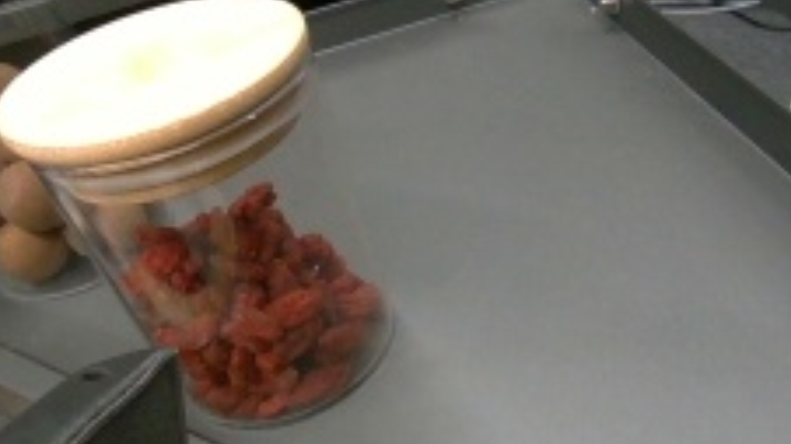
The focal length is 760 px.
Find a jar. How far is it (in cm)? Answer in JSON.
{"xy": [152, 113], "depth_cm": 14.1}
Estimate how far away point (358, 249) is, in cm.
18.8
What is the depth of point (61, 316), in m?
0.25
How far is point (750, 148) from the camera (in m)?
0.24
